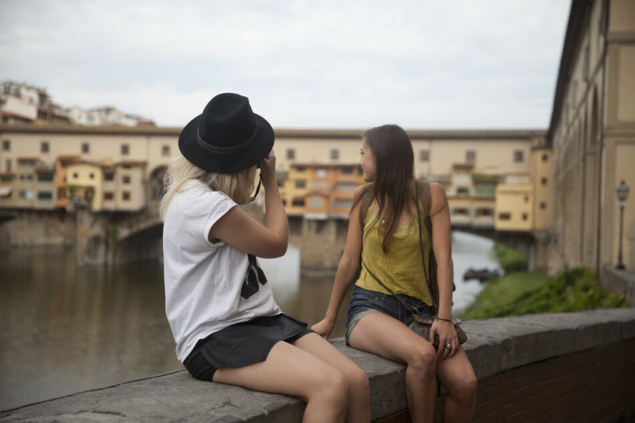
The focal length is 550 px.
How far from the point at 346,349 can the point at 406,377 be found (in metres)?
0.35

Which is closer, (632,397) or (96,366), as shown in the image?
(632,397)

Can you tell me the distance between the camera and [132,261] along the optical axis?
1329 inches

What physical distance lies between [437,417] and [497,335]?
610 millimetres

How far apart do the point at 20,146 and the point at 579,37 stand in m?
32.0

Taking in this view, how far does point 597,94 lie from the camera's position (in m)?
10.9

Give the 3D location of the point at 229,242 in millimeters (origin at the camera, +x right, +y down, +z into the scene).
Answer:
(-262, 92, 1651)

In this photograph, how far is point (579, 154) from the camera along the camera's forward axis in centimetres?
1389

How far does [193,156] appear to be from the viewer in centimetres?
178

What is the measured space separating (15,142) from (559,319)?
37.1 metres

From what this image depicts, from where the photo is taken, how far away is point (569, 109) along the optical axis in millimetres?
17500

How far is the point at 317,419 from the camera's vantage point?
4.90 feet

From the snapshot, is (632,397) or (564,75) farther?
(564,75)

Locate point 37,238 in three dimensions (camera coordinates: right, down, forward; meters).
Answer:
(-19.77, 1.89, 39.19)

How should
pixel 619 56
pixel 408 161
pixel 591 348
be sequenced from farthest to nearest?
pixel 619 56 > pixel 591 348 > pixel 408 161

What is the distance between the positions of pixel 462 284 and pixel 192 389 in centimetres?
2746

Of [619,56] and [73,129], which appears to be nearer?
[619,56]

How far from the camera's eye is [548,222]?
1067 inches

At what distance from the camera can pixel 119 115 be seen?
194 feet

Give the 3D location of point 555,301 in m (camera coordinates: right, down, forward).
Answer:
(4.74, 1.78, 11.04)

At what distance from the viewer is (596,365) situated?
10.9 feet

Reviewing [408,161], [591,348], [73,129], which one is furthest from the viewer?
[73,129]

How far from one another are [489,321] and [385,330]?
1318 millimetres
